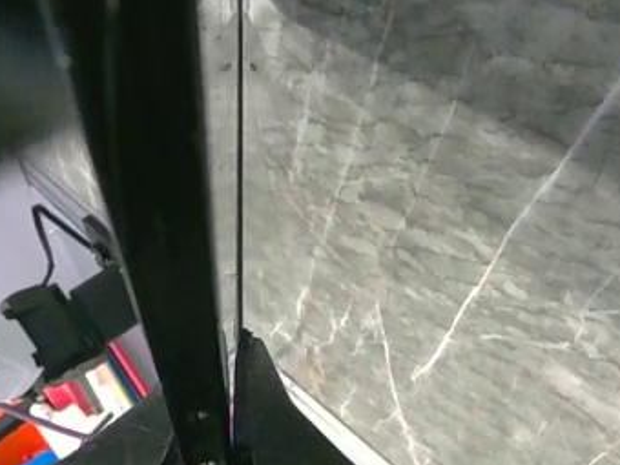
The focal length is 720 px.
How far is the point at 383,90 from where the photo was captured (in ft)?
0.879

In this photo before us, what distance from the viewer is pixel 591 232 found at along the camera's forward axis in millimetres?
228

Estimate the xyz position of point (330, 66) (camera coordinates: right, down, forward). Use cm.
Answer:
(0.8, -6.5, 28.5)

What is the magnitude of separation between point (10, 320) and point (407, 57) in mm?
467

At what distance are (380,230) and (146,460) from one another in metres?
0.248

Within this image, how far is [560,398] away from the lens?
28.3 cm

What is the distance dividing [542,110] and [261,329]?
1.077ft

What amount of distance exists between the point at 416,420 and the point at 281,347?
0.130 meters

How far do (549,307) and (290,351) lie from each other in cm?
25.1

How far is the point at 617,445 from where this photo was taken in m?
0.273

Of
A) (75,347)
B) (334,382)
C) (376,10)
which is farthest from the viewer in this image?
(75,347)

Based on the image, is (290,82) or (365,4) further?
(290,82)

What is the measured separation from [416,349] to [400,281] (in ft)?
0.135

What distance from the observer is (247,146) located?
0.374 meters

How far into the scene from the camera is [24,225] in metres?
0.905

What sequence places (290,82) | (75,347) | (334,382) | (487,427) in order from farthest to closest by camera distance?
1. (75,347)
2. (334,382)
3. (487,427)
4. (290,82)

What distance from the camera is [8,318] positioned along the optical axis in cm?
59.3

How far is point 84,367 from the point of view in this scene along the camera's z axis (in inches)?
24.68

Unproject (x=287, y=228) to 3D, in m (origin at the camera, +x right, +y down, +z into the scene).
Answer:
(-0.013, -0.002, 0.391)

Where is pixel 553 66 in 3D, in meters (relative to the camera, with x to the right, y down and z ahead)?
(0.068, -0.046, 0.207)

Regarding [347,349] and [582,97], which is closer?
[582,97]

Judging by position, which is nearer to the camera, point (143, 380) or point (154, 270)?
point (154, 270)

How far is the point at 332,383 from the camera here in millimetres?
460
